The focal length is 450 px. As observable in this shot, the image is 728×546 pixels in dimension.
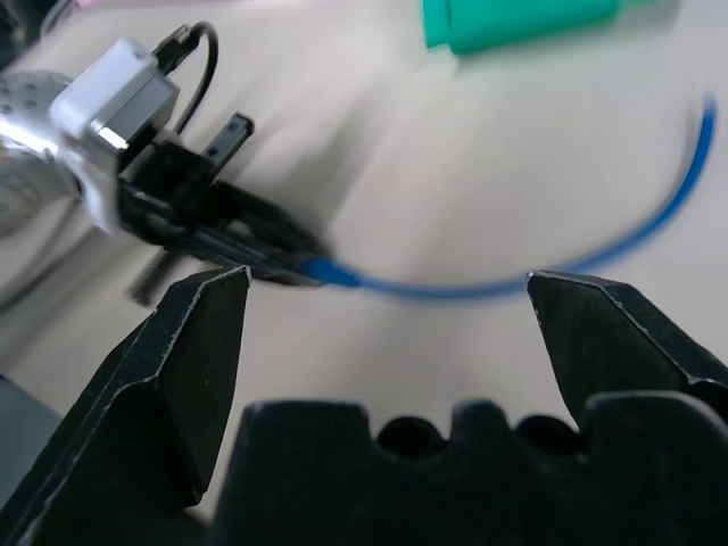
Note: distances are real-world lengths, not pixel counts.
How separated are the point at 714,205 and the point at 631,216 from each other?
0.092 feet

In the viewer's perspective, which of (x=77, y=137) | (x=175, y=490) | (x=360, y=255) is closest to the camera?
(x=175, y=490)

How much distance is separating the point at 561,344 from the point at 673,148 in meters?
0.155

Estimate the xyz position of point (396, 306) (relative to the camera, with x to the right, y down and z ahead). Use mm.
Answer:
(17, 16, 198)

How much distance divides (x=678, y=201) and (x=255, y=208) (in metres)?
0.196

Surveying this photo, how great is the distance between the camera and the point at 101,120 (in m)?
0.172

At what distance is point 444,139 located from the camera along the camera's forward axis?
247 millimetres

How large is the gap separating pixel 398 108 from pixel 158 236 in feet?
0.519

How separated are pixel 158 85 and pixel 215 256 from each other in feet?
0.278

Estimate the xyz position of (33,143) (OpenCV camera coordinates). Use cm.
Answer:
(-16.5, -6.5, 22.7)

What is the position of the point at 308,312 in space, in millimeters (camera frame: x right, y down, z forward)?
(-23, 19, 213)

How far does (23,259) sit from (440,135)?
320mm

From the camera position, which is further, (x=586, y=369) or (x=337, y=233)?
(x=337, y=233)

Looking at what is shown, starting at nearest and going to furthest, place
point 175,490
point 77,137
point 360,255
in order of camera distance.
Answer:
point 175,490, point 77,137, point 360,255

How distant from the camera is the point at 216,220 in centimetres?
24.6

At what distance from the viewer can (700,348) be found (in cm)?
6.3

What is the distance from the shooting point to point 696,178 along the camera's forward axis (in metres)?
0.181

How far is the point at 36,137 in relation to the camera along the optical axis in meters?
0.224

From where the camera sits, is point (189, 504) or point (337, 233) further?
point (337, 233)

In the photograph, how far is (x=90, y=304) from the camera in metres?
0.280

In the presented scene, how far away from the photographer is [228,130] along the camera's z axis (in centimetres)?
25.6

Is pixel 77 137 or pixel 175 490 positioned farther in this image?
pixel 77 137

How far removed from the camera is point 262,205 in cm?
24.8
